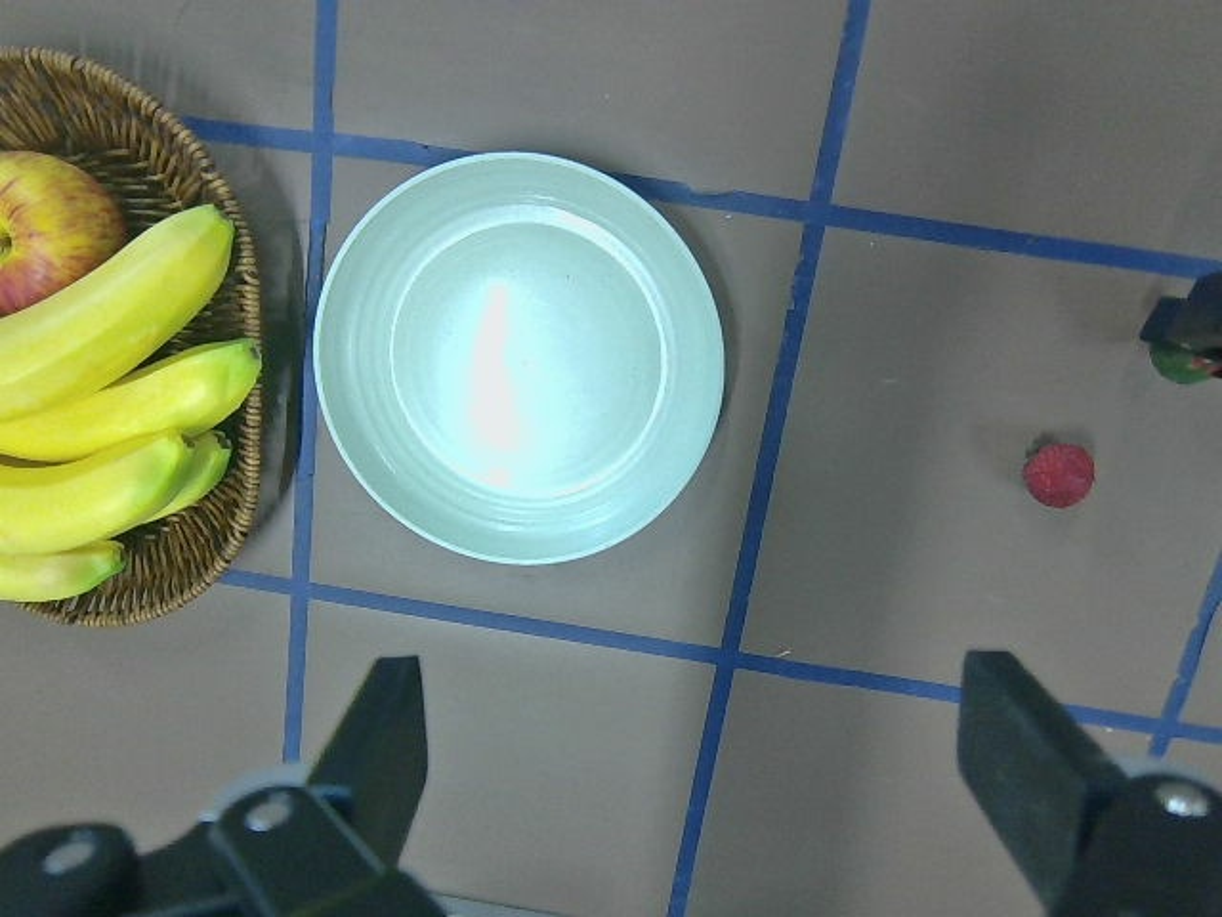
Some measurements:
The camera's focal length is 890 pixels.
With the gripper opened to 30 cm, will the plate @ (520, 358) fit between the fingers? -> yes
